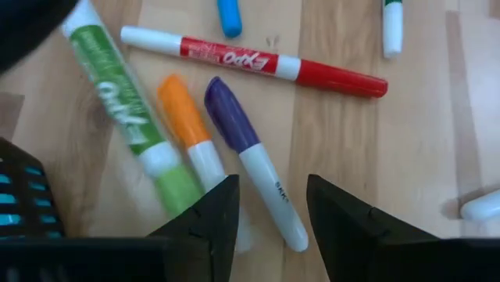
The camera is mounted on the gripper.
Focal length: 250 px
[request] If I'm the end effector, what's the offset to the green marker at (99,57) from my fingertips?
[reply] 7.6 centimetres left, 5.3 centimetres up, 1.9 centimetres forward
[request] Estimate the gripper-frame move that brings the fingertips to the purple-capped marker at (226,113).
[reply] 2.2 centimetres left, 2.8 centimetres up, 1.9 centimetres forward
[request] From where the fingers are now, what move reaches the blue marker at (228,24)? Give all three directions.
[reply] 2.2 centimetres left, 6.8 centimetres up, 4.5 centimetres forward
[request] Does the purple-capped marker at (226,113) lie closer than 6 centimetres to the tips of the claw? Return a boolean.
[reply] True
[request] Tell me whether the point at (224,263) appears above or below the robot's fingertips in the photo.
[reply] Below
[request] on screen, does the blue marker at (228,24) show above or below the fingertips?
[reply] Above
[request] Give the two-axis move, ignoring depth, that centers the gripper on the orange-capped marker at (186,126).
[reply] 3.9 centimetres left, 2.4 centimetres up
